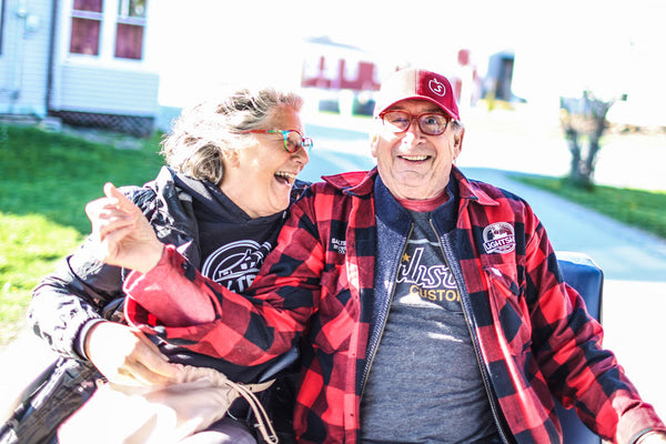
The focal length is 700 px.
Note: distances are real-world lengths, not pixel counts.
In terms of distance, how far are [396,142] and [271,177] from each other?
0.47 metres

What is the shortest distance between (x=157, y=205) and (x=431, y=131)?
3.25 ft

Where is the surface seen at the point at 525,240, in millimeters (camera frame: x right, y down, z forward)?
(677, 64, 2465)

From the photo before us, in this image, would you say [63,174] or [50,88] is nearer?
[63,174]

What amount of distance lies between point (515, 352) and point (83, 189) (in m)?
7.07

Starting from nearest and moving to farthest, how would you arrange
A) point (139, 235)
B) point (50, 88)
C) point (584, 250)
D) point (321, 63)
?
point (139, 235), point (584, 250), point (50, 88), point (321, 63)

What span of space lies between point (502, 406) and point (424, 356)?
29 centimetres

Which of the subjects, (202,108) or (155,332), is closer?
(155,332)

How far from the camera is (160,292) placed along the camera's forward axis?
2047mm

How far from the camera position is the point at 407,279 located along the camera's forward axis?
2.41m

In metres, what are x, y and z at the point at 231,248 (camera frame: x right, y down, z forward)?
(-0.36, 0.09, 2.48)

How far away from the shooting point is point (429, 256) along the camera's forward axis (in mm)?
2445

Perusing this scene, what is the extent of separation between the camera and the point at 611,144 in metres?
23.8

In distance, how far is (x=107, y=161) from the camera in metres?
10.4

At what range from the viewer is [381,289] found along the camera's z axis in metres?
2.38

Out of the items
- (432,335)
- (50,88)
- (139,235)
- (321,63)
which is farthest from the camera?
(321,63)

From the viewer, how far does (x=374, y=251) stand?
2.44 m

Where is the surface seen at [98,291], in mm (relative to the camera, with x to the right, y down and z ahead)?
(-762, 225, 2277)

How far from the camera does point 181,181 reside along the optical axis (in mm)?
2457

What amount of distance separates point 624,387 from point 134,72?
1309 centimetres

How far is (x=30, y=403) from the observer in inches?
83.4

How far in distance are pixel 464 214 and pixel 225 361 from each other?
0.96 metres

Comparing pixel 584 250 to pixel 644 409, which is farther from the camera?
pixel 584 250
